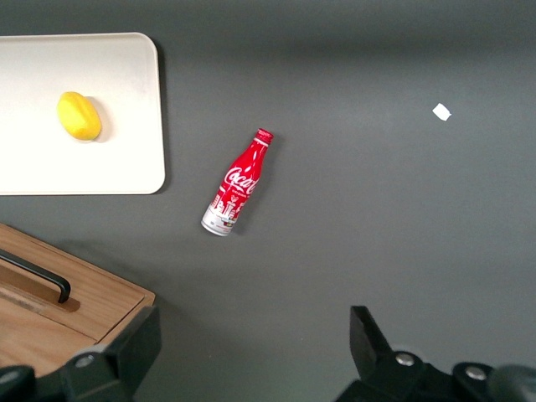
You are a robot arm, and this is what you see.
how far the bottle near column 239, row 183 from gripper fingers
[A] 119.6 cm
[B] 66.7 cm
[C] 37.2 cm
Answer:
[C] 37.2 cm
